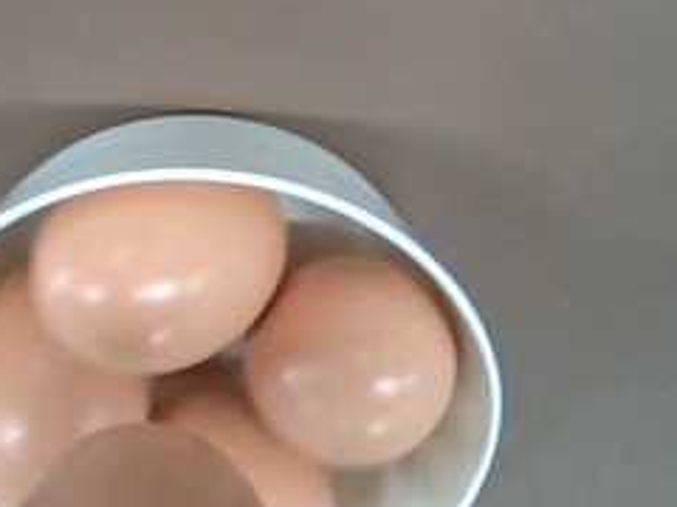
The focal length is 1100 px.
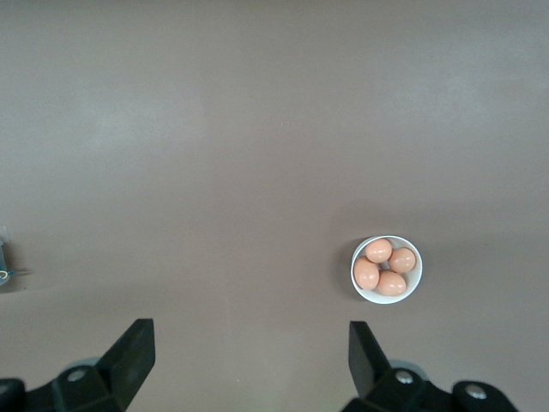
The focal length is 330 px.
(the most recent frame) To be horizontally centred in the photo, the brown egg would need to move left.
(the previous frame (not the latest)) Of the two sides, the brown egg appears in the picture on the left.
